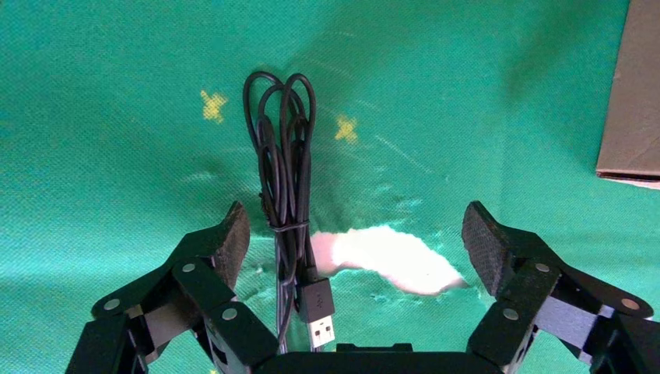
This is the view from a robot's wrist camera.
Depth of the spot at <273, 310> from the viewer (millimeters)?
Its depth is about 178 mm.

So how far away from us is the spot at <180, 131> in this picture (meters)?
Looks like 0.158 m.

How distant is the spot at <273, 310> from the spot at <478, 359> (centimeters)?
The distance is about 12.9 cm.

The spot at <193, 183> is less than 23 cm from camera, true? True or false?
True.

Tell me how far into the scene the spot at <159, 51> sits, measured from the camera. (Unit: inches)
Roughly 6.0 in.

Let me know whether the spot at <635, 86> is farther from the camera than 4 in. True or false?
True.

